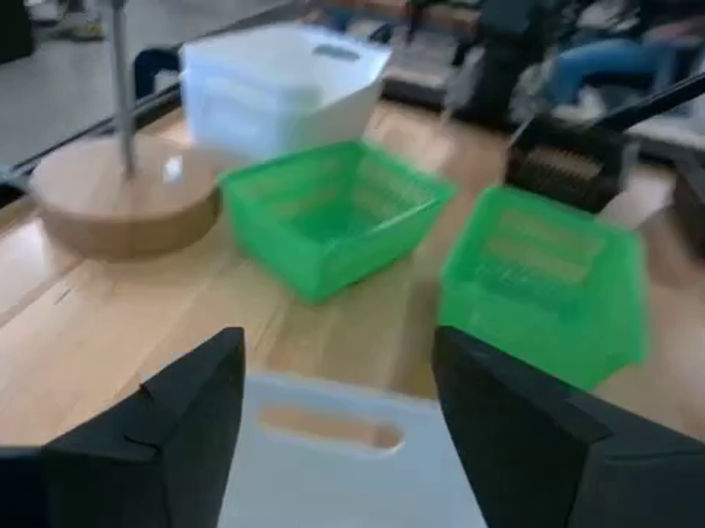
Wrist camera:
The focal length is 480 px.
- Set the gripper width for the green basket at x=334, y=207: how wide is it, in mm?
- 167 millimetres
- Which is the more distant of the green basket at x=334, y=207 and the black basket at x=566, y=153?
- the black basket
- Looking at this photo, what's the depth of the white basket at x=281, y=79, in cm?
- 40.0 centimetres
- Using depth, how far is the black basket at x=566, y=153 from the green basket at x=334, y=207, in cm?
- 31.0 centimetres
